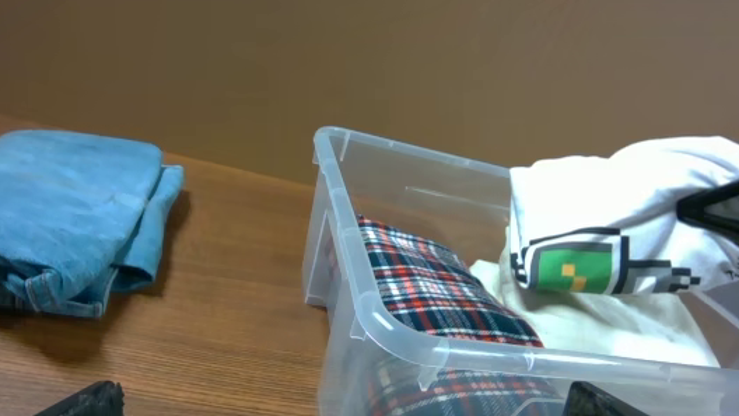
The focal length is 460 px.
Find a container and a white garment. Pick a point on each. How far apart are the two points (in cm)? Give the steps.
Container: at (437, 193), depth ≈ 44.1 cm
White garment: at (602, 241), depth ≈ 34.0 cm
Difference in the image plane ≈ 11.5 cm
Depth difference = 44.1 − 34.0 = 10.1 cm
Distance = √(difference in the image plane² + depth difference²) = √(11.5² + 10.1²) = 15.3 cm
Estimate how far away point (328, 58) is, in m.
0.534
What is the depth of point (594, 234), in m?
0.342
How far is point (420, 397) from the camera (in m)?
0.213
